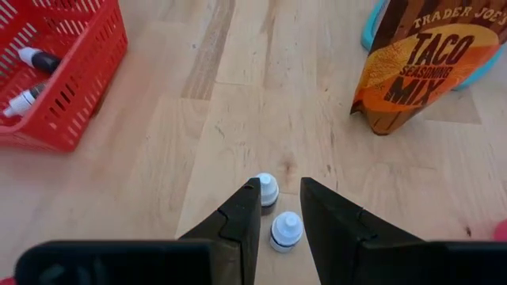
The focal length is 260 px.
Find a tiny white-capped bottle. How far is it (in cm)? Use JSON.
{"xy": [20, 104], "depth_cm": 20.2}
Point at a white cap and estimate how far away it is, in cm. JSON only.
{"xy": [270, 190], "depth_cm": 15.0}
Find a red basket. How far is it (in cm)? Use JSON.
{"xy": [73, 28], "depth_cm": 25.2}
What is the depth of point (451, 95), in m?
0.230
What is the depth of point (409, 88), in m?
0.170
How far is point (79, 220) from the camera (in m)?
0.176
